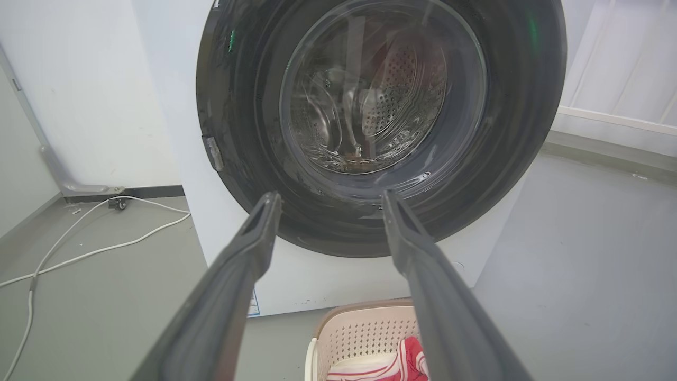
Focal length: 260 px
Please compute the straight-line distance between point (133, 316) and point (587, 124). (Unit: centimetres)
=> Somewhere around 212.1 centimetres.
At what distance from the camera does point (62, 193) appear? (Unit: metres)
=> That's 0.966 metres.
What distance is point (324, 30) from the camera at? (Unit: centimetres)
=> Maybe 33.8 centimetres.
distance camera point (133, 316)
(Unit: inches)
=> Somewhere near 24.6 inches.
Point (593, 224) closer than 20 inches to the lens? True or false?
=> False.
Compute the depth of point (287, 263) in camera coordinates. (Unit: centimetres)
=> I'd say 52.3 centimetres.
